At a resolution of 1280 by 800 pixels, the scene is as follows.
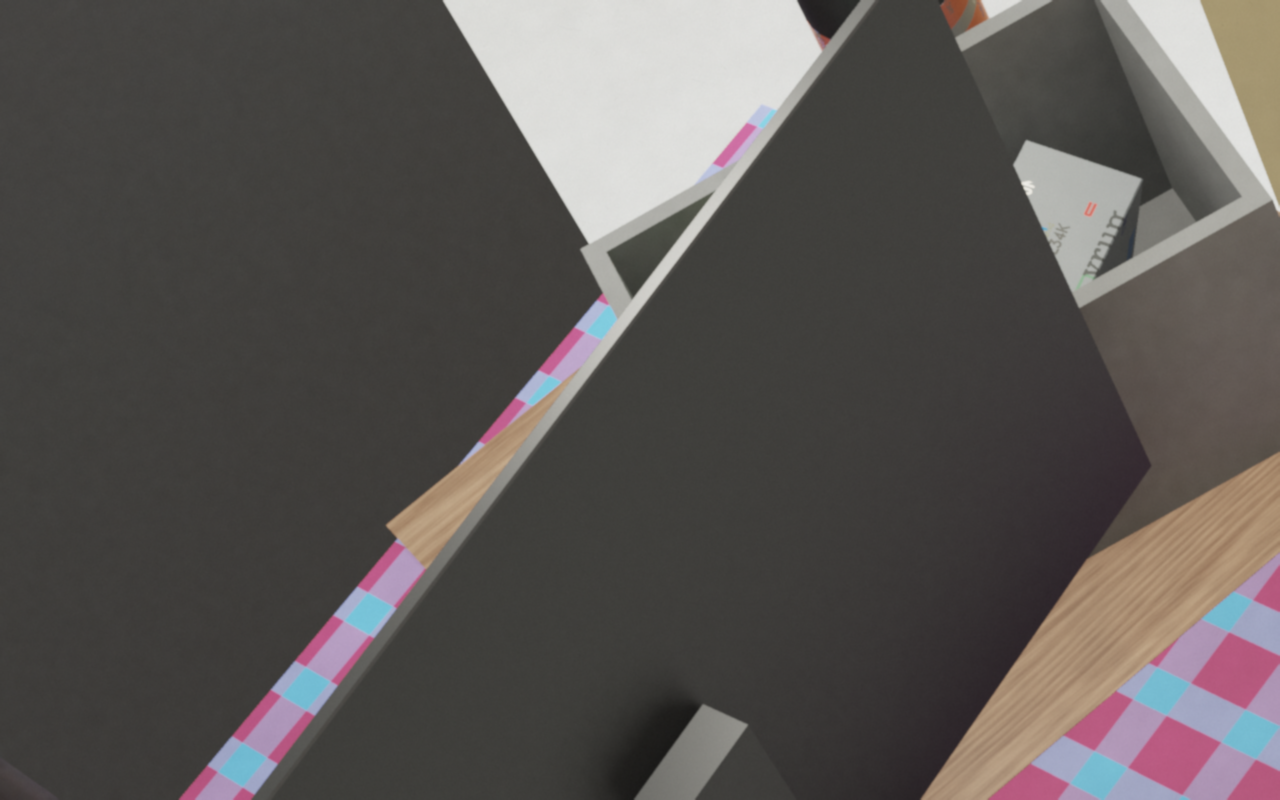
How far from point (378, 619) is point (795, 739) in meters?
0.464

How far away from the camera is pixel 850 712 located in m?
1.715

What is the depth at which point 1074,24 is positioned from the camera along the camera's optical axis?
1.969 metres

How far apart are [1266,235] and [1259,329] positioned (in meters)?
0.062

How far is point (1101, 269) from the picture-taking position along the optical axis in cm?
190.7

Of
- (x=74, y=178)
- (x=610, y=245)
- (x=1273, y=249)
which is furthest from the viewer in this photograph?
(x=74, y=178)

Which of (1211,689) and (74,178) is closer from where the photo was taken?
(1211,689)

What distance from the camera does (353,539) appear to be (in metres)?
2.576

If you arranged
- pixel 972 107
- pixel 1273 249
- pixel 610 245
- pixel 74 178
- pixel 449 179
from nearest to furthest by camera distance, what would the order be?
pixel 972 107 < pixel 1273 249 < pixel 610 245 < pixel 74 178 < pixel 449 179

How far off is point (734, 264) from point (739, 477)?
98 millimetres

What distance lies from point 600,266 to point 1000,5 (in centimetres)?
145.9

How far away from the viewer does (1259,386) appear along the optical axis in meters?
1.908

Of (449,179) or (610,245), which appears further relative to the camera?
(449,179)

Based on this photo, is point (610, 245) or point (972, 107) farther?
point (610, 245)

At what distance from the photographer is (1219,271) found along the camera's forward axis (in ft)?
6.045

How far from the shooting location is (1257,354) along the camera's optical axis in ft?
6.207

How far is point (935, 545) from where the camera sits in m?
1.726

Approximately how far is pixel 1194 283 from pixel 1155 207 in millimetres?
233

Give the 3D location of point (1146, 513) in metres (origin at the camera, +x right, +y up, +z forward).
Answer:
(0.254, -0.057, 1.943)

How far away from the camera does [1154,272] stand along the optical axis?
1.827m

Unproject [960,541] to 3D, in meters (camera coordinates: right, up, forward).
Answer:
(0.144, -0.064, 1.741)

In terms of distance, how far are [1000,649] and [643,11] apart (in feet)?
5.869

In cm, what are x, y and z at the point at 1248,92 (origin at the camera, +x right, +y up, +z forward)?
(40.8, 20.6, 259.4)
